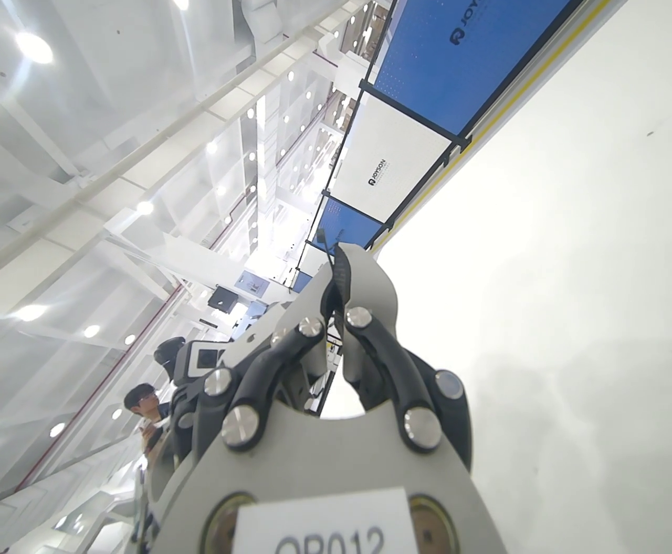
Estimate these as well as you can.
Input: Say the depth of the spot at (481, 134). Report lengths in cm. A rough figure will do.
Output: 196 centimeters
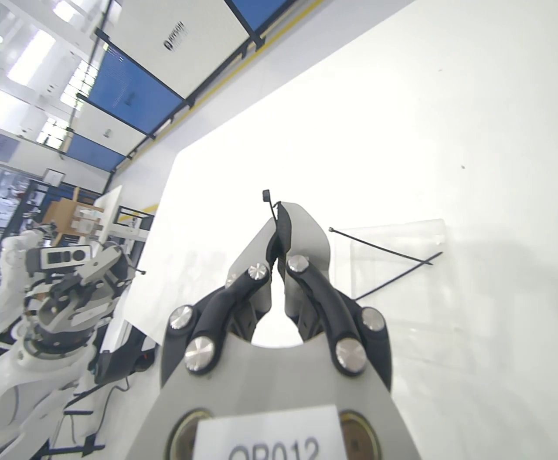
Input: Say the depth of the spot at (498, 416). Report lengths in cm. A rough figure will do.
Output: 14 centimeters
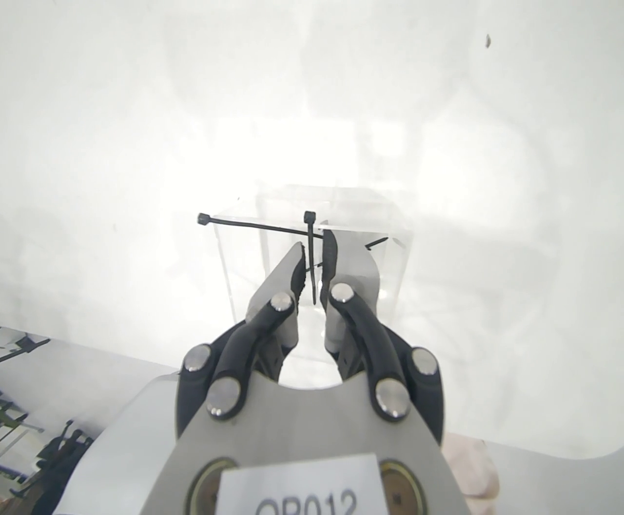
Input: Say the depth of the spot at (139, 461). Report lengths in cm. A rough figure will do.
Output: 35 centimeters
